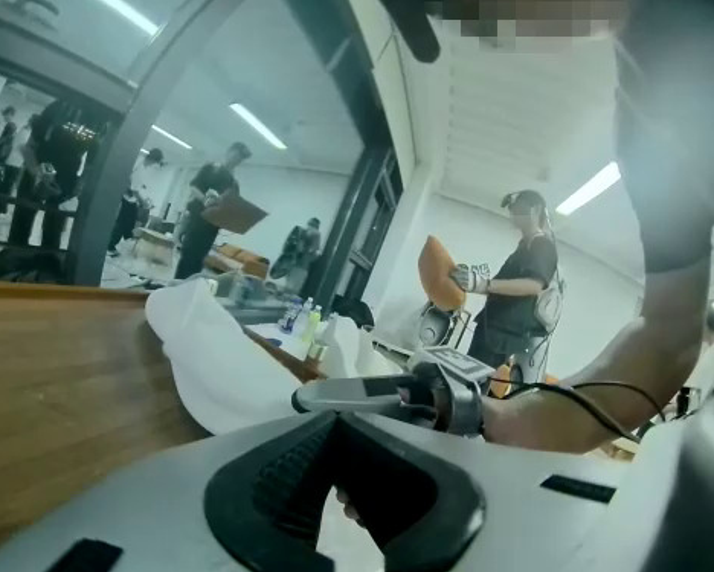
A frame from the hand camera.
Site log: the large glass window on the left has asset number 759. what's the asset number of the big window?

759

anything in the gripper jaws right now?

No, nothing visible

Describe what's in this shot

A wrist-type camera view past black gripper jaws shows a bright room with a person in gloves and headgear, a table with bottles, and a large window reflecting or showing more people.

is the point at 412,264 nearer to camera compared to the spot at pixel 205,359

no

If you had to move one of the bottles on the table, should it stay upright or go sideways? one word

Upright

